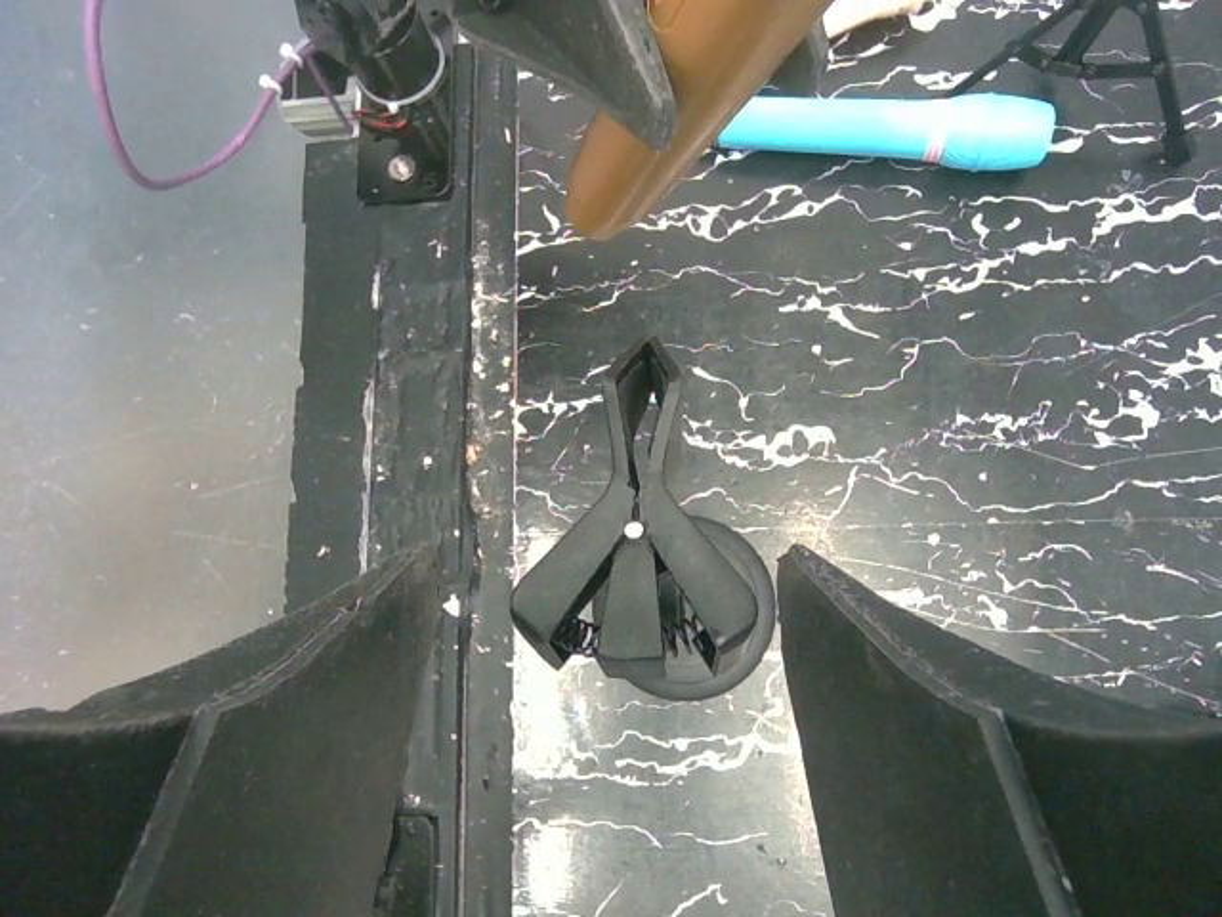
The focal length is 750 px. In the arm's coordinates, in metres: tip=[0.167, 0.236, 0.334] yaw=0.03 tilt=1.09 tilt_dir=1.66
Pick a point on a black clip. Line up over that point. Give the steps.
Black clip: at (631, 545)
Where the gripper would land: (610, 570)
Offset right in the image ≈ 0.004 m
Offset up in the image ≈ 0.005 m
Image right, in the arm's axes = (cos(yaw), sin(yaw)) = (cos(0.03), sin(0.03)) = (1.000, 0.030)
Image up, in the arm's axes = (-sin(yaw), cos(yaw)) = (-0.030, 1.000)
Move = offset right * image right + offset up * image up = 0.004 * (1.000, 0.030) + 0.005 * (-0.030, 1.000) = (0.004, 0.005) m
Goal = tip + move = (0.167, 0.236) + (0.004, 0.005) = (0.171, 0.241) m
Distance to move = sqrt(0.004^2 + 0.005^2) = 0.006 m
Lined up before the move (within 0.02 m)? 0.006 < 0.02, so yes
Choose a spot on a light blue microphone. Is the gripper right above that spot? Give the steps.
Light blue microphone: at (888, 128)
Where the gripper would land: (610, 570)
Offset right in the image ≈ 0.144 m
Offset up in the image ≈ 0.297 m
Image right, in the arm's axes = (cos(yaw), sin(yaw)) = (cos(0.03), sin(0.03)) = (1.000, 0.030)
Image up, in the arm's axes = (-sin(yaw), cos(yaw)) = (-0.030, 1.000)
Move = offset right * image right + offset up * image up = 0.144 * (1.000, 0.030) + 0.297 * (-0.030, 1.000) = (0.135, 0.301) m
Goal = tip + move = (0.167, 0.236) + (0.135, 0.301) = (0.302, 0.537) m
Distance to move = sqrt(0.135^2 + 0.301^2) = 0.330 m
Lined up (within 0.02 m)? 0.330 >= 0.02, so no
